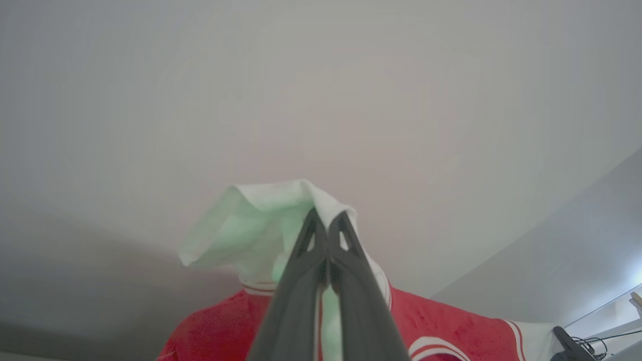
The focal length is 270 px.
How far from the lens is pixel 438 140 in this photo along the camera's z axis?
1.184 ft

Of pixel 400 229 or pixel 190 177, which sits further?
pixel 400 229

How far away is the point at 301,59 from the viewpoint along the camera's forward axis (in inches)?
10.32

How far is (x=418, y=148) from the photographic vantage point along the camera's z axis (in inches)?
14.09

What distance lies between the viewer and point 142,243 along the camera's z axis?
338mm

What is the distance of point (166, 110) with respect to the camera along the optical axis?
25.9cm

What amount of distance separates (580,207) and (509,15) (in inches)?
20.59

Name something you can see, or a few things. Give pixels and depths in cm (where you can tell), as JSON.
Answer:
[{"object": "pale wall", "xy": [309, 59], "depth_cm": 26.4}, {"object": "garment", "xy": [460, 333]}]

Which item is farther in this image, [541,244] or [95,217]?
[541,244]

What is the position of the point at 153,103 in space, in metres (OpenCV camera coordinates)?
(-0.153, -0.070, 0.253)

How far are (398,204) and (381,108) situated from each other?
0.156 metres

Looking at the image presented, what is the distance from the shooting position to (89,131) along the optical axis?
0.254 metres

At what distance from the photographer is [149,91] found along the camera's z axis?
0.247 meters

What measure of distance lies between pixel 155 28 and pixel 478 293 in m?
0.794

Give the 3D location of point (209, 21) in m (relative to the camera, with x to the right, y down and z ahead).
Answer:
(-0.092, -0.131, 0.229)

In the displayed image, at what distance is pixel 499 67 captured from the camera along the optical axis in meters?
0.330

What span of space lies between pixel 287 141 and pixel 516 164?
0.381 metres

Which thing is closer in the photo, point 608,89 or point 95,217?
point 95,217
